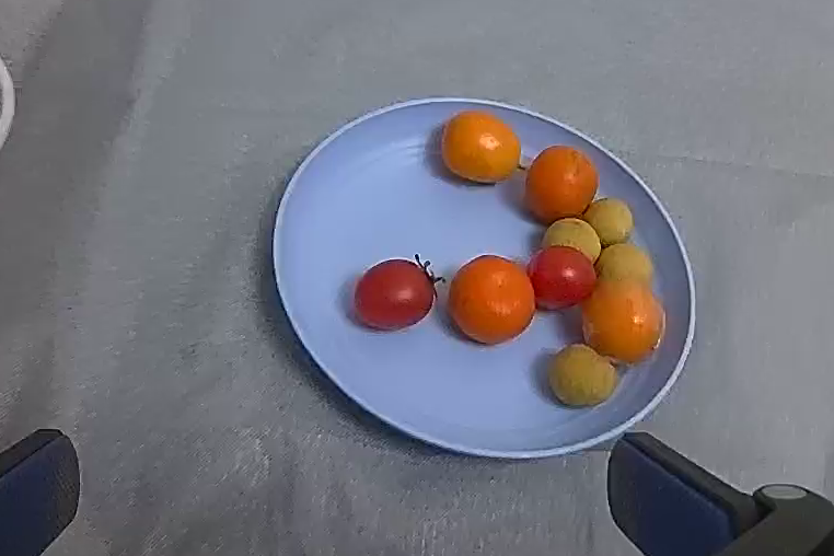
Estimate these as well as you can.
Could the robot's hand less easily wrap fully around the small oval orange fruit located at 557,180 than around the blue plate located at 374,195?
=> no
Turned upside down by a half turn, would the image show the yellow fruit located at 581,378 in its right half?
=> no
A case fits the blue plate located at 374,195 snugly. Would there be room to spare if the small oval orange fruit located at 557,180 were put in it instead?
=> yes
